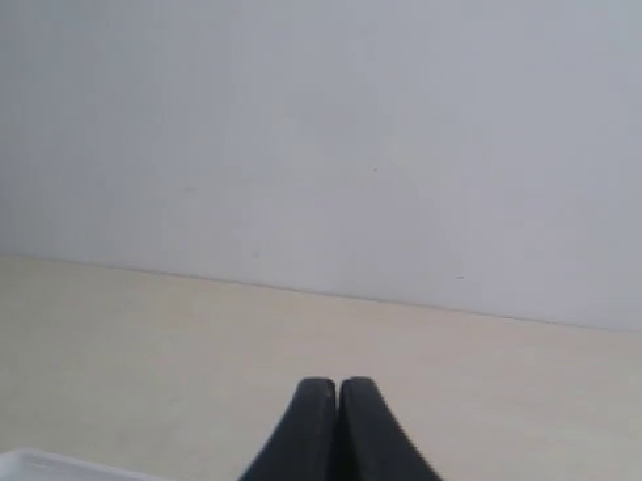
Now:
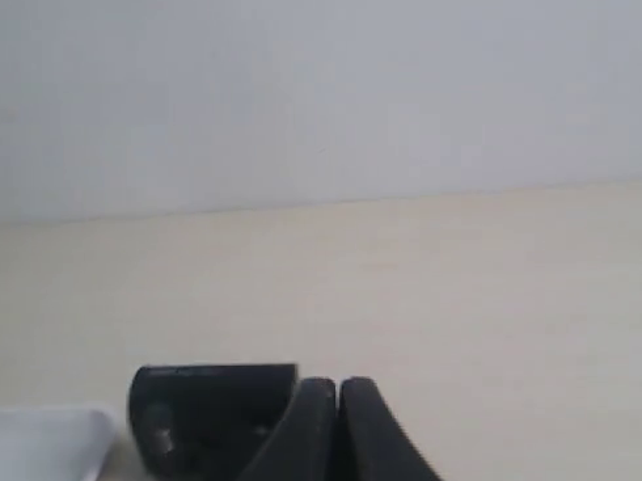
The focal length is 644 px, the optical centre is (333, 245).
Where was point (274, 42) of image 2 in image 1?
[449, 165]
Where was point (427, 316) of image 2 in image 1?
[562, 475]
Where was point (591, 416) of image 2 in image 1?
out of view
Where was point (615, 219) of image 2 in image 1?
out of view
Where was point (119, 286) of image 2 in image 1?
[272, 366]
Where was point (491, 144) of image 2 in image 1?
out of view
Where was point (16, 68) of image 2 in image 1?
[214, 151]
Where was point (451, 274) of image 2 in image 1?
[590, 429]
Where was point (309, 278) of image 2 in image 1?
[447, 399]
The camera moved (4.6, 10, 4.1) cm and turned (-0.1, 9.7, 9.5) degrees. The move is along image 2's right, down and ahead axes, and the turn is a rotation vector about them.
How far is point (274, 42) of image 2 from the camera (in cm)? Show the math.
In image 1: (449, 165)
Lens distortion: small
Corrected for the turn = (449, 165) rotated by (0.1, -9.7, -9.5) degrees = (325, 156)
Shift in y = 156 - 42 = 114 px
Pixels from centre = 156 - 245 = -89 px
Depth = (focal length * move down - pixels from centre * move ahead) / shift = (644 * 10 - (-89) * 4.1) / 114 = (6440 - (-364.9)) / 114 = 6804.9 / 114 = 59.7 cm
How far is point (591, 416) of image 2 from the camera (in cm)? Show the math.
In image 1: out of view, so can't triangulate
Depth ≈ 39.4 cm
